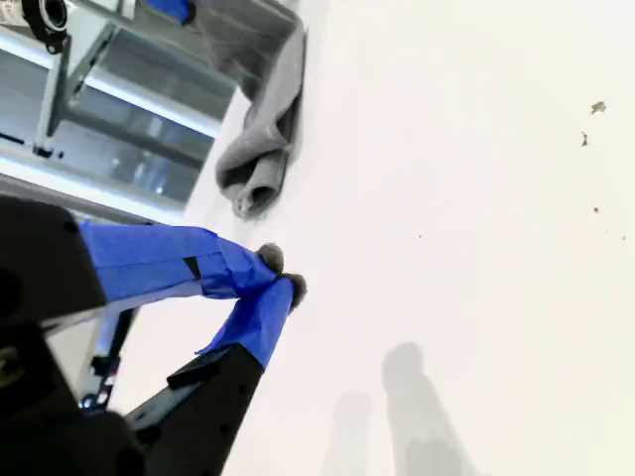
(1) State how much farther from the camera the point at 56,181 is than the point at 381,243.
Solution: approx. 195.6 centimetres
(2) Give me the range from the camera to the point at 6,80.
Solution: approx. 215.6 centimetres
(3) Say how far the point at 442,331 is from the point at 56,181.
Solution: approx. 239.8 centimetres
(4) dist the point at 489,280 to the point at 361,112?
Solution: approx. 13.4 centimetres
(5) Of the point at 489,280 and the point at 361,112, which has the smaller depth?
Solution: the point at 489,280
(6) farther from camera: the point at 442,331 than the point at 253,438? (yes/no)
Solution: no
